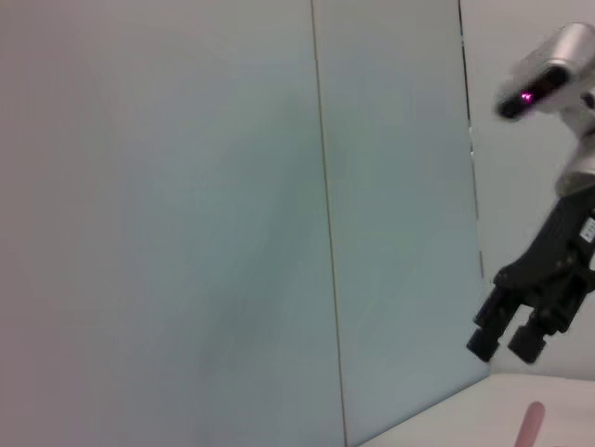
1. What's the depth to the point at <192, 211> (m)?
Estimated at 0.525 m.
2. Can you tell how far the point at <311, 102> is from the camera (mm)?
Estimated at 659 mm.
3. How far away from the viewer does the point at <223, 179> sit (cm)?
55.3 cm or so.
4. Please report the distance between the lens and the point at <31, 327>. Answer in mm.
I'd estimate 415 mm.
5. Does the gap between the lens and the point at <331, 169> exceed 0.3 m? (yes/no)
Yes.
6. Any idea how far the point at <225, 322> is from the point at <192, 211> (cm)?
Close to 11.1 cm.
